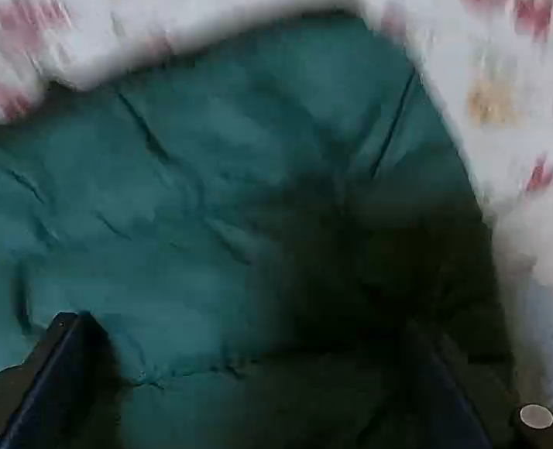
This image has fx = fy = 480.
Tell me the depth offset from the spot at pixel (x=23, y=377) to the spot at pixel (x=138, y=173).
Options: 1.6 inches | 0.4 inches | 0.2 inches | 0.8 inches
1.6 inches
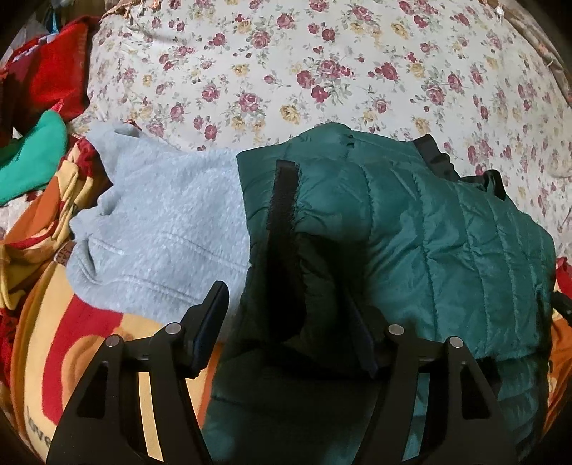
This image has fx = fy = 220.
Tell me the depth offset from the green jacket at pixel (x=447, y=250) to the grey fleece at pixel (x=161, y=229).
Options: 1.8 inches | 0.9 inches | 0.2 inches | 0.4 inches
1.8 inches
